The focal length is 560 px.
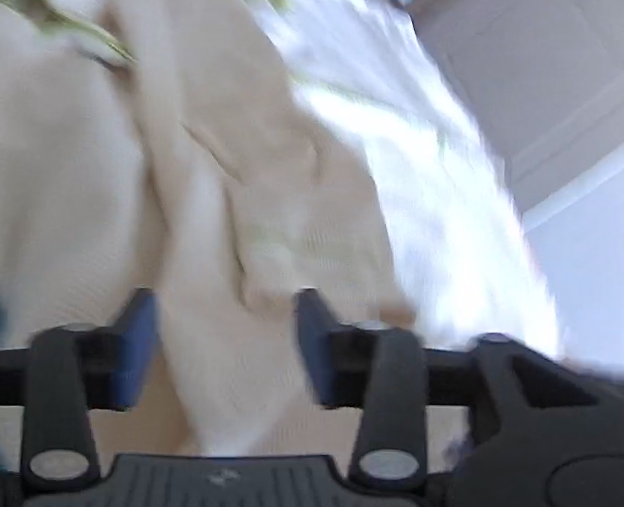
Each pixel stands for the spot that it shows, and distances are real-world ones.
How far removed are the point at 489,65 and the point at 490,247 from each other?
4.528ft

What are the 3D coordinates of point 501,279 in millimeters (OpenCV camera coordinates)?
(206, 32, 586)

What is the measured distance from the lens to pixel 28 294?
19.0 cm

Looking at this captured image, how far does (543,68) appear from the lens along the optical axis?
5.438 feet

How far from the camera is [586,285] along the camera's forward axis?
1649 millimetres

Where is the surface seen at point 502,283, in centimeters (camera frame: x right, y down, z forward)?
(20.7, 3.6, 58.7)

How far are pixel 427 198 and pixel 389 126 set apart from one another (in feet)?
0.276

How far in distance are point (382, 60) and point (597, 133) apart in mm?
1222

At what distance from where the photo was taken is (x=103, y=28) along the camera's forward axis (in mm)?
272

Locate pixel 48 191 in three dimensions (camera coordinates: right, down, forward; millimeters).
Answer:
(-108, -24, 214)

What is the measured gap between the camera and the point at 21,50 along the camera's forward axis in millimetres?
231

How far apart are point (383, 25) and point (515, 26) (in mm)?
1256

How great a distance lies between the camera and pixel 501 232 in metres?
0.644

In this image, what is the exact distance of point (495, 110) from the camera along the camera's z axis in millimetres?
1763

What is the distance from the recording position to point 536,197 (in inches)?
66.12

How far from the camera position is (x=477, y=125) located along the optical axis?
5.904 feet
